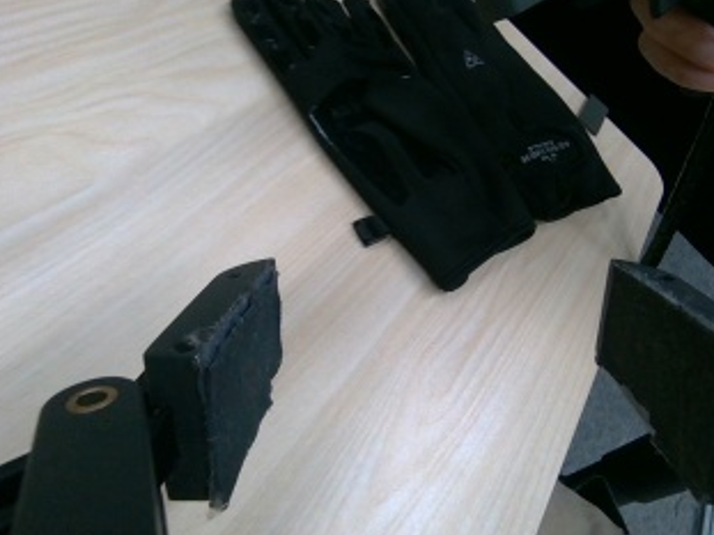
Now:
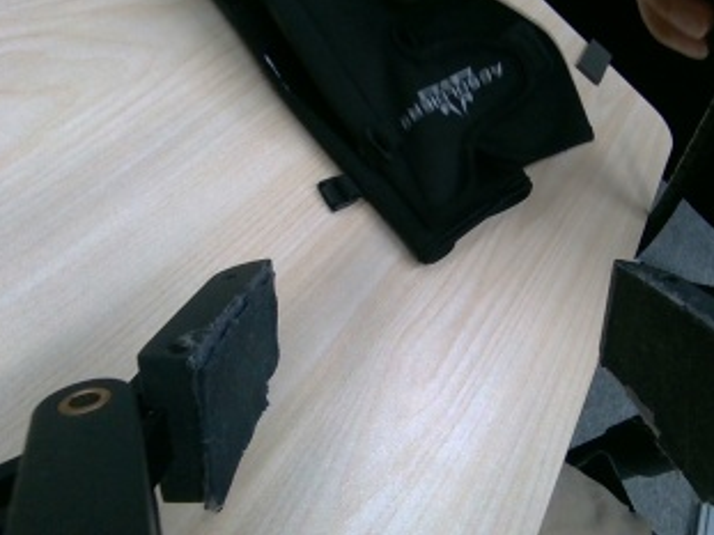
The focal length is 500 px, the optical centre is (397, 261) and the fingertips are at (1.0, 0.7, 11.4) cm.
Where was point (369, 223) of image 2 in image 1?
[395, 257]
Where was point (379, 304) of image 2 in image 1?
[404, 326]
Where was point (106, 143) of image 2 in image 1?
[183, 185]
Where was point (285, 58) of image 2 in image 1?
[326, 115]
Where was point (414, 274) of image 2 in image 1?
[433, 302]
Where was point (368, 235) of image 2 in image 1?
[394, 267]
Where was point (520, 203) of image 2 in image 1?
[525, 241]
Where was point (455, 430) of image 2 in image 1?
[467, 437]
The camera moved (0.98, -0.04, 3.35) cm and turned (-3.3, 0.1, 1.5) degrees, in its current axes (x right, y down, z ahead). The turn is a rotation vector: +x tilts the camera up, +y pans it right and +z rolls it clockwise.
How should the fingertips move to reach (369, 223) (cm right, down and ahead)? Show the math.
Same point in image 1: (395, 257)
Lens distortion: small
Without the rotation = (395, 257) rotated by (3.3, -0.1, -1.5) degrees = (394, 228)
Disparity in x = 394 − 369 = 25 px
Pixels from centre = 394 − 397 = -3 px
Depth = (focal length × move right − pixels from centre × move ahead) ÷ disparity = (500 × 0.98 − (-3) × 3.35) ÷ 25 = (490 − (-10.05)) ÷ 25 = 500.05 ÷ 25 = 20.0 cm
Right of the camera = (x − centre x) × depth ÷ focal length = (369 − 397) × 20.0 ÷ 500 = -1.1 cm
Down from the camera = (y − centre y) × depth ÷ focal length = (223 − 261) × 20.0 ÷ 500 = -1.5 cm
Offset = (right, down, depth) − fingertips = (-1.1, -1.5, 20.0) − (1.0, 0.7, 11.4) = (-2.1, -2.2, 8.6) cm
Between the fingers? no
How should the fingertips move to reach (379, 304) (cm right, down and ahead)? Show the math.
Same point in image 1: (404, 326)
Lens distortion: small
Without the rotation = (404, 326) rotated by (3.3, -0.1, -1.5) degrees = (404, 297)
Disparity in x = 404 − 379 = 25 px
Pixels from centre = 404 − 397 = 7 px
Depth = (focal length × move right − pixels from centre × move ahead) ÷ disparity = (500 × 0.98 − 7 × 3.35) ÷ 25 = (490 − 23.45) ÷ 25 = 466.55 ÷ 25 = 18.7 cm
Right of the camera = (x − centre x) × depth ÷ focal length = (379 − 397) × 18.7 ÷ 500 = -0.7 cm
Down from the camera = (y − centre y) × depth ÷ focal length = (304 − 261) × 18.7 ÷ 500 = 1.6 cm
Offset = (right, down, depth) − fingertips = (-0.7, 1.6, 18.7) − (1.0, 0.7, 11.4) = (-1.7, 0.9, 7.3) cm
Between the fingers? no
